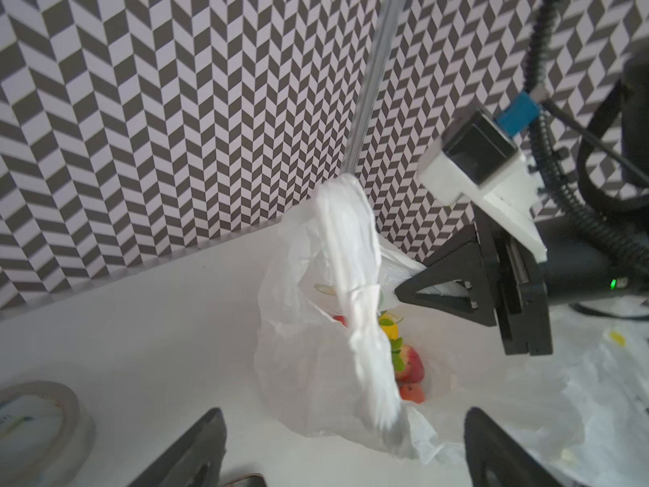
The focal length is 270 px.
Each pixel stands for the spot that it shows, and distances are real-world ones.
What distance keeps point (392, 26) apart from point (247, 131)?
0.37 metres

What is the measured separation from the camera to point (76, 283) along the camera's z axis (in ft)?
1.44

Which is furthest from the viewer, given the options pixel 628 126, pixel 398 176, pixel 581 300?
pixel 398 176

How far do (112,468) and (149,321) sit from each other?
17.4 cm

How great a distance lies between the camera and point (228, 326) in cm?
43.9

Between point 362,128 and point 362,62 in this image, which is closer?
point 362,62

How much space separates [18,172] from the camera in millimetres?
341

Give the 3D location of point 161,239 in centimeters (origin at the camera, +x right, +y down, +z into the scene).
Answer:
(-28.9, -0.3, 49.8)

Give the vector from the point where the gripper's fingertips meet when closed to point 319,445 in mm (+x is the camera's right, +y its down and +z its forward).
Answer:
(-10, 189, 247)

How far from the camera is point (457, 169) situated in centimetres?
14.9

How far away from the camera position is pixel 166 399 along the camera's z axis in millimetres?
341

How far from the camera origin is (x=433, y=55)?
564 millimetres

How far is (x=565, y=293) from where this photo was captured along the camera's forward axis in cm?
16.3

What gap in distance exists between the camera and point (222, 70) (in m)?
0.44

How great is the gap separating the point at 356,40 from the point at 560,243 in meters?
0.58

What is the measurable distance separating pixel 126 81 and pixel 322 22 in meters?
0.34

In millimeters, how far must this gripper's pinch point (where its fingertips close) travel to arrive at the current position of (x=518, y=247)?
151

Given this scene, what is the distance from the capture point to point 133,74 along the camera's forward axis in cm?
37.2

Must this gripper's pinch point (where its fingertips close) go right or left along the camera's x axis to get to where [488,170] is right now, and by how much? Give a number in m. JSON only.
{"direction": "right", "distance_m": 0.083}

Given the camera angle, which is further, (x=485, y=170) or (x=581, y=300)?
(x=581, y=300)

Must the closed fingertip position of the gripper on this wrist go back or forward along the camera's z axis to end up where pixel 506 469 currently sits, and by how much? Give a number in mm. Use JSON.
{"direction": "back", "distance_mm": 29}

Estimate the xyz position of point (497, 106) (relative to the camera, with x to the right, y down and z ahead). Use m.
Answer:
(0.329, -0.243, 0.518)

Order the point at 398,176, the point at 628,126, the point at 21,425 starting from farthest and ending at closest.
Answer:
the point at 398,176 → the point at 21,425 → the point at 628,126

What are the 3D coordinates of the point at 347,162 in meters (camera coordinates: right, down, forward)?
(0.069, -0.203, 0.757)

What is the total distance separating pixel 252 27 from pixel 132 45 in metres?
0.17

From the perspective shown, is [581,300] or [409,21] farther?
[409,21]

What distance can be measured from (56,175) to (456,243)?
47.3 centimetres
